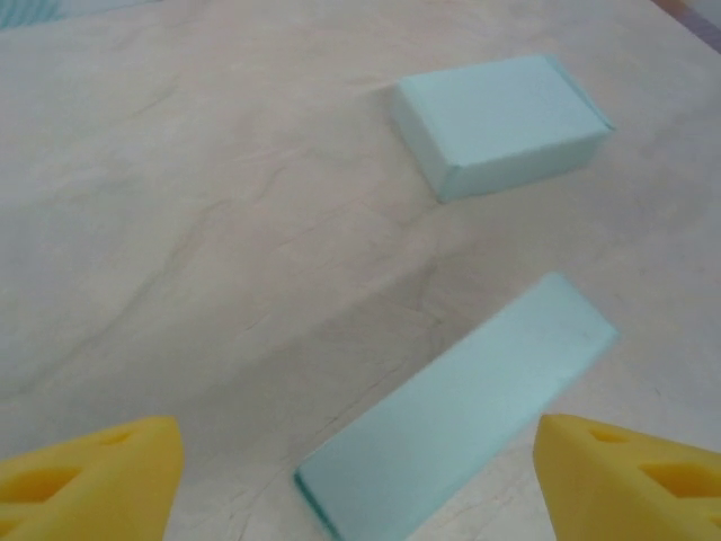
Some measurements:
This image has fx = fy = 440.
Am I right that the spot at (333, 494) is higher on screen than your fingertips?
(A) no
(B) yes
(A) no
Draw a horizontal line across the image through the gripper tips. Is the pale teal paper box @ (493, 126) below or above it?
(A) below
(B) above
(B) above
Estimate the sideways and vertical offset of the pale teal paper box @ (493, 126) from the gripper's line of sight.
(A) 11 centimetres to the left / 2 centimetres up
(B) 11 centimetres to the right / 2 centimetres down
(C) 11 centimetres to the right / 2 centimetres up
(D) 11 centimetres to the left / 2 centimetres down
(C) 11 centimetres to the right / 2 centimetres up
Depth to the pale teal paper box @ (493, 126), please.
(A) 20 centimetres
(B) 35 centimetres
(B) 35 centimetres
